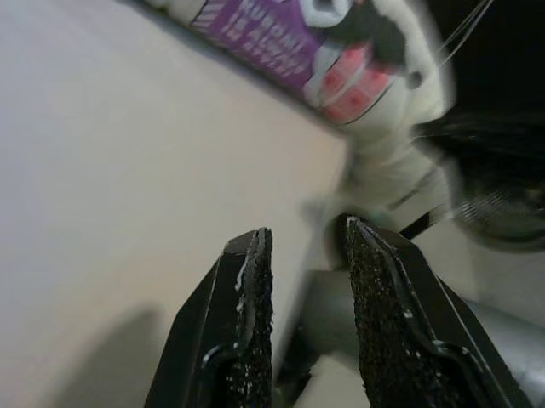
Q: Please tell me whether the point at <130, 96> or the point at <428, 294> is farther from the camera. Reply in plain English.
A: Of the point at <130, 96> and the point at <428, 294>, the one with the larger depth is the point at <130, 96>.
Q: Tell me if the point at <264, 237> is nearer to the camera than 7 in.
A: Yes.
Q: Which of these is closer to the viewer: the point at <189, 76> or the point at <252, 275>? Reply in plain English.
A: Of the point at <189, 76> and the point at <252, 275>, nearest the camera position is the point at <252, 275>.
Q: the point at <304, 263> further than 4 in from cam
A: Yes.
Q: What distance separates the point at <272, 16> from the camera? Reply in plain English.
A: The distance between the lens and the point at <272, 16> is 11.3 in.
